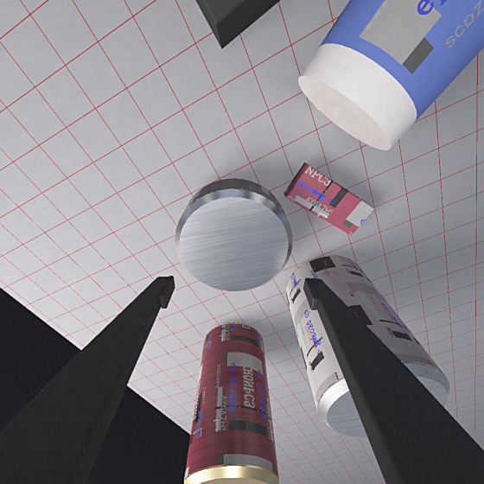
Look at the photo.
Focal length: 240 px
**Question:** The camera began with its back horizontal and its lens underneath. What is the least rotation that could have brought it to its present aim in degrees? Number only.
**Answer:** 29

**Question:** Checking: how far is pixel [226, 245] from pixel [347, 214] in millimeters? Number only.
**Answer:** 96

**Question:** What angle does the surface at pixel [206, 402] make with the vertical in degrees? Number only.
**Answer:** 0

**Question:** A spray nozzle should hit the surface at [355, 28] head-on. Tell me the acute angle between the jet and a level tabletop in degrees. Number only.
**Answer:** 36

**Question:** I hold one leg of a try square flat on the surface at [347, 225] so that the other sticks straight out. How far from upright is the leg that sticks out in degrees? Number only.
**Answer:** 0

